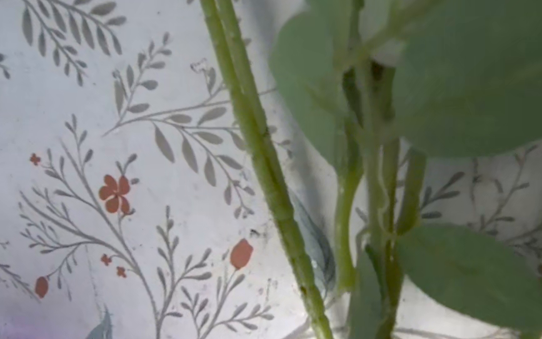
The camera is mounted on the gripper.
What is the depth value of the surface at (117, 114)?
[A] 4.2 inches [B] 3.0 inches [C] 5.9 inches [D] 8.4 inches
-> C
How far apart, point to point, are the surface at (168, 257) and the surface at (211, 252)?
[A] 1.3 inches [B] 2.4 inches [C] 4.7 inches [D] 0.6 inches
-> D
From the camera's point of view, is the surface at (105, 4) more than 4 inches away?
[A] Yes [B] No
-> A
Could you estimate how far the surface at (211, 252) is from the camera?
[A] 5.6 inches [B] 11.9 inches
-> A
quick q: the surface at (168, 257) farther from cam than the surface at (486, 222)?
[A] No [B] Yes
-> B
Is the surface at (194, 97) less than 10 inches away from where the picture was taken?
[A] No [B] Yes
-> B
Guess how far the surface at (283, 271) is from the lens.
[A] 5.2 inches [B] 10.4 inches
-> A
